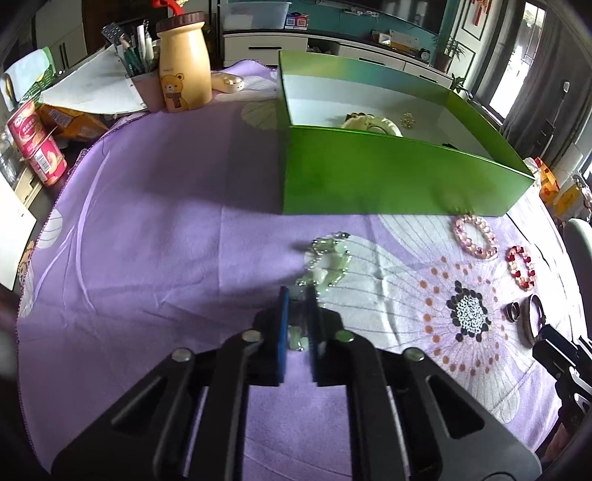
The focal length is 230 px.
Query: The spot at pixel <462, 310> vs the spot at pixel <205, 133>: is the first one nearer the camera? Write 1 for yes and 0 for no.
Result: 1
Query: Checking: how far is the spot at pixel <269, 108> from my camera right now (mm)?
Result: 251
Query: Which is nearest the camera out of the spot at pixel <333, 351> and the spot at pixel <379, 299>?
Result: spot at pixel <333, 351>
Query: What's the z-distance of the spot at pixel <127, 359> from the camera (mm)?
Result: 93
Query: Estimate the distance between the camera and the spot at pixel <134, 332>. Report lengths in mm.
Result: 103
